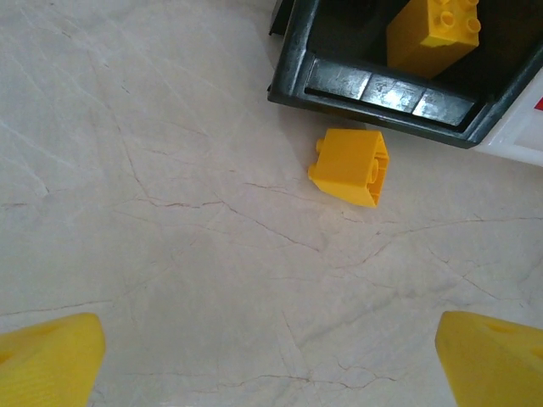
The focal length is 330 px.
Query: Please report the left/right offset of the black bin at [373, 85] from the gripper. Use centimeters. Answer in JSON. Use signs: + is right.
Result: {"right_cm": 5.1}
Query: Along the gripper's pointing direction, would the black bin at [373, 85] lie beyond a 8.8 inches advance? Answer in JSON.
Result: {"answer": false}
